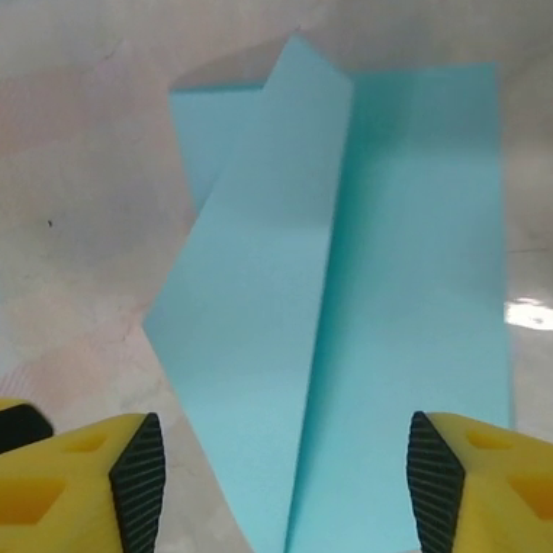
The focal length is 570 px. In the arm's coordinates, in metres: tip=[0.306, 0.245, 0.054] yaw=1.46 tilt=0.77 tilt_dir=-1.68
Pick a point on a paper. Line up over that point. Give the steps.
Paper: pixel (410, 334)
Going straight down, the gripper lands at: (432, 321)
Offset right in the image ≈ -0.005 m
Offset up in the image ≈ -0.007 m
Image right, in the arm's axes = (cos(yaw), sin(yaw)) = (cos(1.46), sin(1.46)) = (0.111, 0.994)
Image up, in the arm's axes = (-sin(yaw), cos(yaw)) = (-0.994, 0.111)
Move = offset right × image right + offset up × image up = -0.005 × (0.111, 0.994) + (-0.007) × (-0.994, 0.111) = (0.006, -0.006) m
Goal = tip + move = (0.306, 0.245) + (0.006, -0.006) = (0.312, 0.239) m
Length of the move = √(0.006² + (-0.006)²) = 0.008 m
Already lined up (within 0.02 m)? 0.008 < 0.02, so yes
